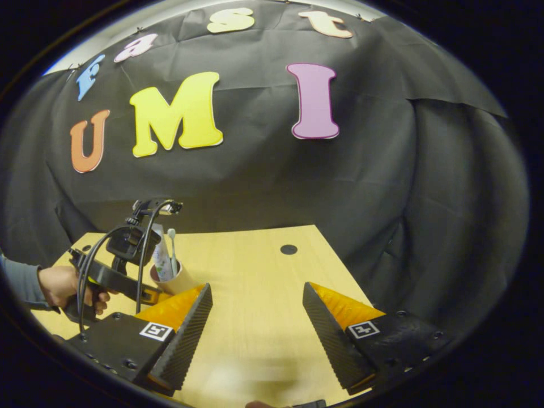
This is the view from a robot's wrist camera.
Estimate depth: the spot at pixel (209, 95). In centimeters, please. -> It's 46.9 centimetres away.
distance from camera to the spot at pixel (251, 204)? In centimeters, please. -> Close to 63.8 centimetres.
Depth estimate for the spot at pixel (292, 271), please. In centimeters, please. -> 45.9 centimetres, roughly.
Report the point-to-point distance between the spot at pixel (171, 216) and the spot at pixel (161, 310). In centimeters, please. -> Close to 62.7 centimetres.
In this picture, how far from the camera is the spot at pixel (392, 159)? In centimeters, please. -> About 52.0 centimetres.
